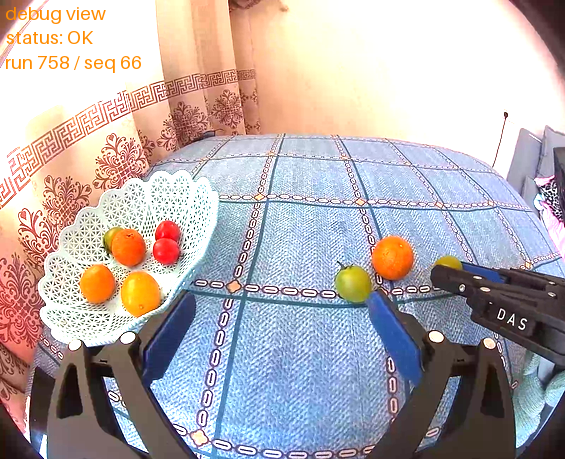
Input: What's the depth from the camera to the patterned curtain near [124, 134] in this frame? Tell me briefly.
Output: Roughly 294 mm from the viewpoint.
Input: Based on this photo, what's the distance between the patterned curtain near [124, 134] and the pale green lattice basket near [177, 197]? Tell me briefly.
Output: They're about 224 mm apart.
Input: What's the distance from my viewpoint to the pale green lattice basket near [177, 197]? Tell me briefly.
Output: It's 234 mm away.
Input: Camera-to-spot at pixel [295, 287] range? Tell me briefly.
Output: Approximately 178 mm.
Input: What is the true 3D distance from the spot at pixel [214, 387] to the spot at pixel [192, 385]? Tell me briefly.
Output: Straight line: 17 mm.
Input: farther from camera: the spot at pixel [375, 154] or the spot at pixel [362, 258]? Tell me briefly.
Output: The spot at pixel [375, 154] lies farther out.
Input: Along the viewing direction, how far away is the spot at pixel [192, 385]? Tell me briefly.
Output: 116 mm.
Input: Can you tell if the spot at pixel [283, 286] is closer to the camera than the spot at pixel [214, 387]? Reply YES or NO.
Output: NO
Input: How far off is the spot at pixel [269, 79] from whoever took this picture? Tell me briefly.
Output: Around 884 mm.
